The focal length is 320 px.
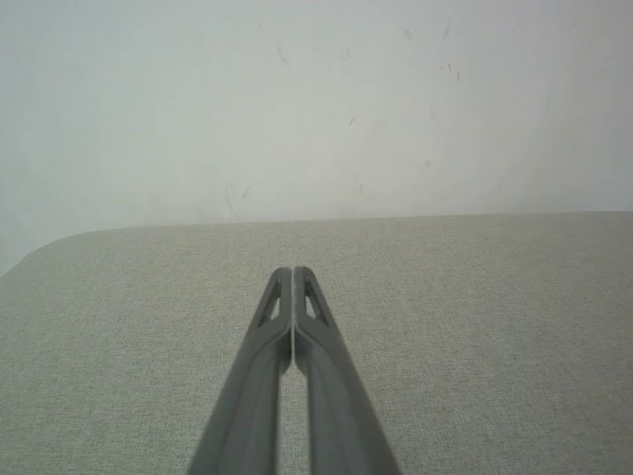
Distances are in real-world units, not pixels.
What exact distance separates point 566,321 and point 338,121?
1.438 ft

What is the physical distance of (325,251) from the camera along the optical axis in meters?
0.405

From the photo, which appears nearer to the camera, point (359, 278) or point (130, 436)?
point (130, 436)

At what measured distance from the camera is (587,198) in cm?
70.0

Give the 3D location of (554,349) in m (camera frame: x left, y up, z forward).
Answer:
(-0.194, -0.092, 0.270)

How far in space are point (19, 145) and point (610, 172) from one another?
115.3 centimetres

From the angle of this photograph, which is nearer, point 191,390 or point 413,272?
point 191,390

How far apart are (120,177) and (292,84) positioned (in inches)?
14.30

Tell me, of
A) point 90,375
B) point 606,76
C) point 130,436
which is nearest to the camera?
point 130,436

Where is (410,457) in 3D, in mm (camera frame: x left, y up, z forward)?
(-60, -140, 210)

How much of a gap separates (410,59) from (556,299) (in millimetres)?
422

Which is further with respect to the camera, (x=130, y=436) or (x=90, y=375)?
(x=90, y=375)

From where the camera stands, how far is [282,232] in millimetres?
452

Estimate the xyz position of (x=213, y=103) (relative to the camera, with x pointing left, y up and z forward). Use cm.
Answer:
(17.6, 22.9, 54.0)

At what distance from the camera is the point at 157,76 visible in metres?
0.511

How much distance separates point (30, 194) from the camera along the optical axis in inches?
23.35

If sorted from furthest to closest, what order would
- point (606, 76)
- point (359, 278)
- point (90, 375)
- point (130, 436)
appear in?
point (606, 76) > point (359, 278) > point (90, 375) > point (130, 436)

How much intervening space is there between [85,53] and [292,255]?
0.471 m

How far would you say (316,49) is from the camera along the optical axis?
0.513 m

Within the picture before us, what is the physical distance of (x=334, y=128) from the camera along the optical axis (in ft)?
1.906

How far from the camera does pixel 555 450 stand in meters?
0.213

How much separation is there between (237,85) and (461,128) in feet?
1.343

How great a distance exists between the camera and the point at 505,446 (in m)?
0.215
